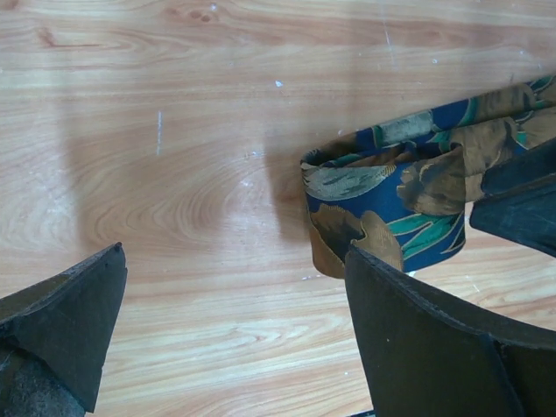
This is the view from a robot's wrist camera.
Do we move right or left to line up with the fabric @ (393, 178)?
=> Right.
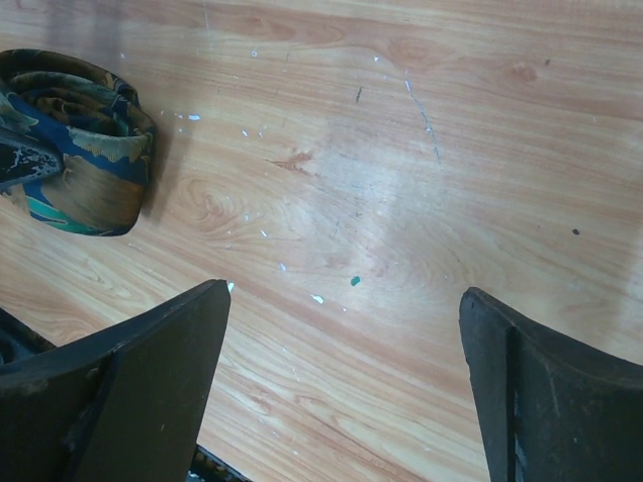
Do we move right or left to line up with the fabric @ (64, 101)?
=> Left.
